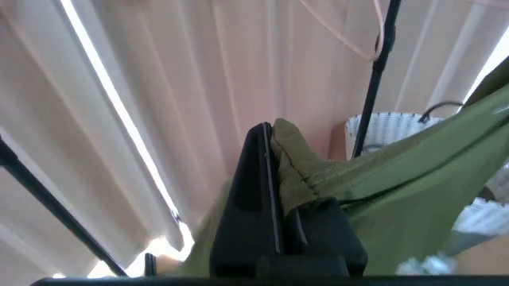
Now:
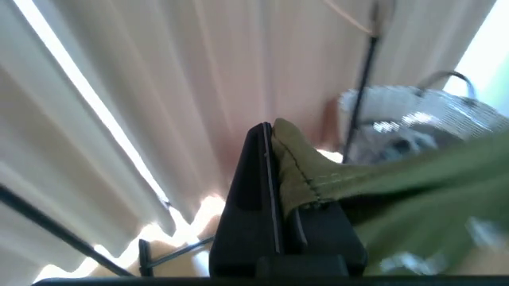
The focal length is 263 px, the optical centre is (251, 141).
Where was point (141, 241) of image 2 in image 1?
[147, 255]
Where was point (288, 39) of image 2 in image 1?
[300, 65]
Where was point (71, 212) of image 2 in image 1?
[87, 219]
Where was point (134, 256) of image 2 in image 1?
[140, 270]
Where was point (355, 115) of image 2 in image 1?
[361, 140]
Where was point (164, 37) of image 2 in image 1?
[190, 60]
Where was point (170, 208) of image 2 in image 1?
[180, 223]
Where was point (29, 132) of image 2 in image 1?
[62, 139]
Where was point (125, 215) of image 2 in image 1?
[135, 227]
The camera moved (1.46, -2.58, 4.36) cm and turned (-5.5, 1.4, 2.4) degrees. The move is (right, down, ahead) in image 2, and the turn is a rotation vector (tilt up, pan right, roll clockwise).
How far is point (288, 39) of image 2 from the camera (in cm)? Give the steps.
In image 1: (300, 65)
Lens distortion: small
Corrected for the turn = (300, 65) rotated by (5.5, -1.4, -2.4) degrees = (291, 35)
Shift in y = 35 − 39 = -4 px, too small to triangulate
Depth by eye ≈ 68.8 cm
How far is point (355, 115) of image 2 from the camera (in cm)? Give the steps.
In image 1: (361, 140)
Lens distortion: small
Corrected for the turn = (361, 140) rotated by (5.5, -1.4, -2.4) degrees = (353, 110)
Shift in y = 110 − 115 = -5 px, too small to triangulate
Depth by eye ≈ 64.7 cm
